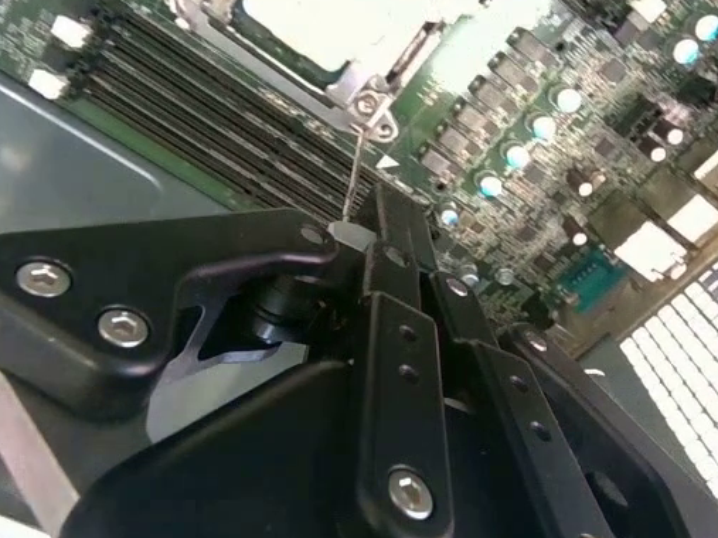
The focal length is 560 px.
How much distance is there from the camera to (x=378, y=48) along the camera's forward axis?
0.191 metres

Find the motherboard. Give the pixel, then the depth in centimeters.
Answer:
(567, 123), 21.2 centimeters

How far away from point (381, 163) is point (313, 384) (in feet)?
0.491

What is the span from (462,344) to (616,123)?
0.495 feet

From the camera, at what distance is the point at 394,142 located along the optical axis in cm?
21.5

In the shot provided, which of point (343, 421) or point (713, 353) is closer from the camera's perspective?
point (343, 421)

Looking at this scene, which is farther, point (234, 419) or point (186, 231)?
point (186, 231)

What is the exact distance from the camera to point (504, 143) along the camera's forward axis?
0.215 m

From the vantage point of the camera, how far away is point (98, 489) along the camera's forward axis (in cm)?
5.7

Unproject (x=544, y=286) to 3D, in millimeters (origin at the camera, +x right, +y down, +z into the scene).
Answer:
(83, 8, 251)

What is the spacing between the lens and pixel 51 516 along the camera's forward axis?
65mm

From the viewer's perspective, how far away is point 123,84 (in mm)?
199

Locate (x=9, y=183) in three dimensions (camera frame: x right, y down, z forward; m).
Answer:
(-0.130, -0.032, 0.203)

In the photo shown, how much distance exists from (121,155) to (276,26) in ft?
0.258

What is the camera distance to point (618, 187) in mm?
226

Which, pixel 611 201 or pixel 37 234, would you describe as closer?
pixel 37 234

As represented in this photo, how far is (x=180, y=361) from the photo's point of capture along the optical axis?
0.093 meters

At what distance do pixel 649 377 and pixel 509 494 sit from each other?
152 millimetres
